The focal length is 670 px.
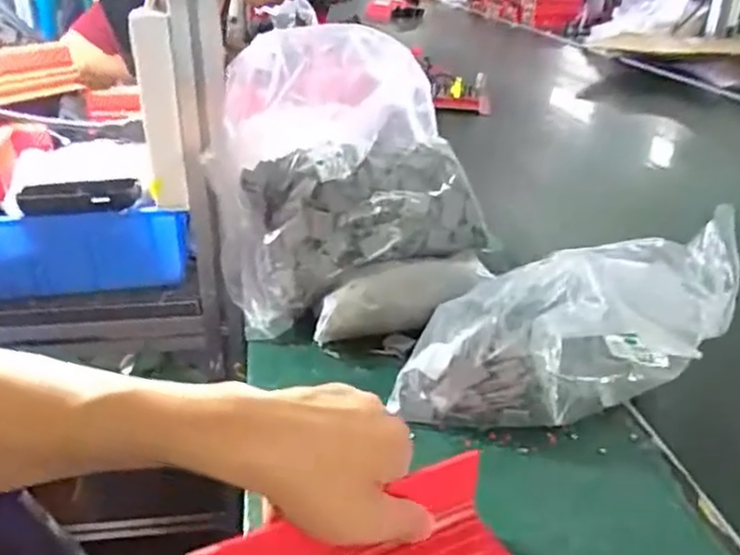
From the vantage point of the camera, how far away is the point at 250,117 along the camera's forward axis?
59.8cm

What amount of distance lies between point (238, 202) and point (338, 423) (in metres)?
0.340

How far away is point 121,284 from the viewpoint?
0.674m

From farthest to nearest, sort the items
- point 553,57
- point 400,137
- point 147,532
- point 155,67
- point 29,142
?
1. point 553,57
2. point 147,532
3. point 29,142
4. point 400,137
5. point 155,67

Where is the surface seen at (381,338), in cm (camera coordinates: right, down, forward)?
(1.0, 5.3, 57.7)

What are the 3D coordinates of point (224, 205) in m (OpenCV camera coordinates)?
(-0.133, -0.066, 0.610)

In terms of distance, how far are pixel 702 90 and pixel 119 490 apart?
1.430 m

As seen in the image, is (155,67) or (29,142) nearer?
(155,67)

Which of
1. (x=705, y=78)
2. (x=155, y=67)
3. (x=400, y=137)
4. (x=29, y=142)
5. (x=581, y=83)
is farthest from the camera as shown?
(x=581, y=83)

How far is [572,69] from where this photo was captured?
1.879m

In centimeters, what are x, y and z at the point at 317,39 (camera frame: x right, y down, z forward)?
(-4.8, -21.8, 61.4)

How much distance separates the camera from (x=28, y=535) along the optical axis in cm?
98.3

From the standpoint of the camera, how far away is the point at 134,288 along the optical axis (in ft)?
2.217

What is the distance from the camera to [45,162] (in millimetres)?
752

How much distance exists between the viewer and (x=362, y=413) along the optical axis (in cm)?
33.6

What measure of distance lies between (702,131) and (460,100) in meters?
0.446

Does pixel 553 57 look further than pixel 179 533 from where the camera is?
Yes

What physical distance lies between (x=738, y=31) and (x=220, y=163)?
1576mm

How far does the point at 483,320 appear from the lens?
0.479 meters

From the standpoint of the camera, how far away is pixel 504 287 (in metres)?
0.497

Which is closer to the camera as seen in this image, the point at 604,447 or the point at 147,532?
the point at 604,447

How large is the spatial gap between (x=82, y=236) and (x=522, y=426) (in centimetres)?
44.0
